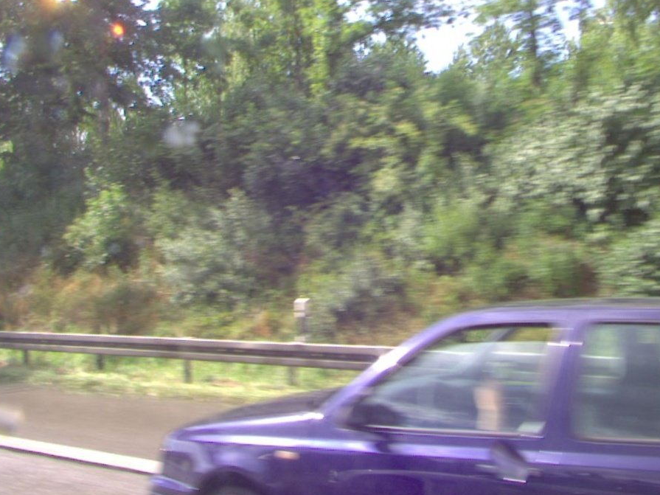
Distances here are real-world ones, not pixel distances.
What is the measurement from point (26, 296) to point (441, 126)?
10915mm

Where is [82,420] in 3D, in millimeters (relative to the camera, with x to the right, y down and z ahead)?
(-2847, 1910, 8370)

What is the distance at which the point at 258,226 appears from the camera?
1568 cm

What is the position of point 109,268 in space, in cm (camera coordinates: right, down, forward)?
(-567, 53, 1887)

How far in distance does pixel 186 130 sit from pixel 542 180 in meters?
12.0

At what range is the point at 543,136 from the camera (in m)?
13.7

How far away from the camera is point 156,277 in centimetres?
1697

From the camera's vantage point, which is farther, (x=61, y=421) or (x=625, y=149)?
(x=625, y=149)

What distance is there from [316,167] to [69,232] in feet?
26.5

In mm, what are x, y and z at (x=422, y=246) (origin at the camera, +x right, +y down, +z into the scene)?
(1717, -24, 13288)

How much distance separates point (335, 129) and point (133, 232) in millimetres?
5801

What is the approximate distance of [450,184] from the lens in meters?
14.2

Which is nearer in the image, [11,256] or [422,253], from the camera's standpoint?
[422,253]

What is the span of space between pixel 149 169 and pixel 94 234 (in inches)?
108

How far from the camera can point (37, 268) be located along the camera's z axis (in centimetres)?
1988

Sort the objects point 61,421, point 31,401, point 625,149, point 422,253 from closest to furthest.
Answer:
point 61,421 → point 31,401 → point 625,149 → point 422,253

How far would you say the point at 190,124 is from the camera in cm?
1899

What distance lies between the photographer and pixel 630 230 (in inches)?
461

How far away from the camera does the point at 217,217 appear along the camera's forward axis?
1533cm

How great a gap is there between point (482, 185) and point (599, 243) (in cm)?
294

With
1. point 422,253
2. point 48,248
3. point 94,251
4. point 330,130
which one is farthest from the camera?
point 48,248

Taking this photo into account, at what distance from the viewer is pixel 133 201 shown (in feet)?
65.6

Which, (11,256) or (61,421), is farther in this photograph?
(11,256)
